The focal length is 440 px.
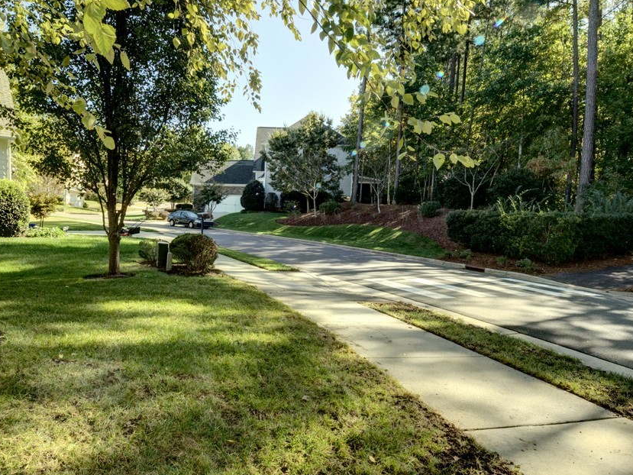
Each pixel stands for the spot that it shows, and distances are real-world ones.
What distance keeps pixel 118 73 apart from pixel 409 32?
555 centimetres

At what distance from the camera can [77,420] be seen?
9.21 feet

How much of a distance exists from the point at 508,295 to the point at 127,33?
9.15 meters

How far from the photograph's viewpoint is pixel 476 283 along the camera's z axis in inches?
453

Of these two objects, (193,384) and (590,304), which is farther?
(590,304)

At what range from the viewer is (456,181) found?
24361 mm

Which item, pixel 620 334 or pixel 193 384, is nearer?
pixel 193 384

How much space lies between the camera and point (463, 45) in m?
24.2

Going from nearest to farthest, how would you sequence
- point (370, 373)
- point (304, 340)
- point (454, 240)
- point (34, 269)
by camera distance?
point (370, 373) < point (304, 340) < point (34, 269) < point (454, 240)

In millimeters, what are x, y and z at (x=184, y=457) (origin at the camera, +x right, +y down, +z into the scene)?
(-788, 1285, 2568)

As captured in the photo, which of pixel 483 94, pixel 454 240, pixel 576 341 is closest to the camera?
pixel 576 341

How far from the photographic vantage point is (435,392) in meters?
3.96

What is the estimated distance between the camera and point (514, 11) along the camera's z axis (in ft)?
71.1

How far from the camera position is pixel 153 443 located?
266 cm

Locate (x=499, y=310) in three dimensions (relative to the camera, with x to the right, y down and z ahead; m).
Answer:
(3.16, 1.25, 8.16)

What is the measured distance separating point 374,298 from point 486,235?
370 inches

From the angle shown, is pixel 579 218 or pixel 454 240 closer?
pixel 579 218

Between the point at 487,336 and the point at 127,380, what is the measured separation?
14.3ft

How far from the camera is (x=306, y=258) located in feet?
51.8

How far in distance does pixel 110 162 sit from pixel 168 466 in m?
6.51

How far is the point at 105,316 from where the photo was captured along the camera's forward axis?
530cm

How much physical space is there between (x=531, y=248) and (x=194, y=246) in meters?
11.0

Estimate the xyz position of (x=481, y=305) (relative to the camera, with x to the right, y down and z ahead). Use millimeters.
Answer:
(2975, 1228, 8498)
